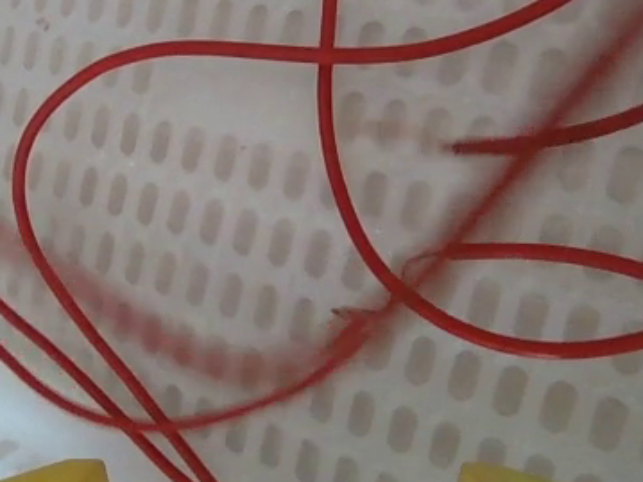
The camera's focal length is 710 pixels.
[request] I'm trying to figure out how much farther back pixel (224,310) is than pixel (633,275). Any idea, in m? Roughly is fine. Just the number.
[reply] 0.03
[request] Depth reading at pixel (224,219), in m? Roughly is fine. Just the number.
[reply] 0.17
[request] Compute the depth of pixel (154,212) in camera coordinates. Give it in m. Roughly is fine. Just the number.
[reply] 0.17
